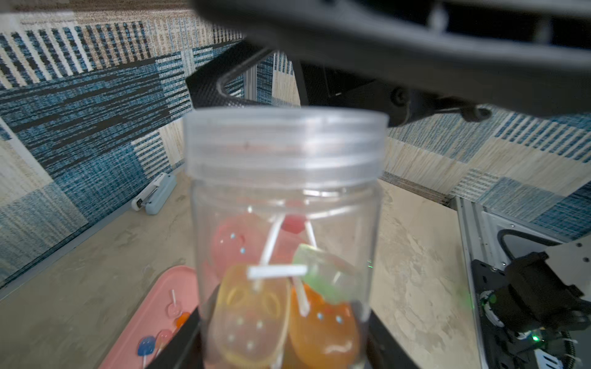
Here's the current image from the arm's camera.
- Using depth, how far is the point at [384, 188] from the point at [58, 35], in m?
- 0.717 metres
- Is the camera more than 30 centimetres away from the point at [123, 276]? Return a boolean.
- true
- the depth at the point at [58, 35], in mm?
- 312 millimetres
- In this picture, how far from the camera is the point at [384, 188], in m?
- 0.585 metres
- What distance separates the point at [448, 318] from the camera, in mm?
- 358 millimetres
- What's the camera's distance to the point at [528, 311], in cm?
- 30.5 centimetres
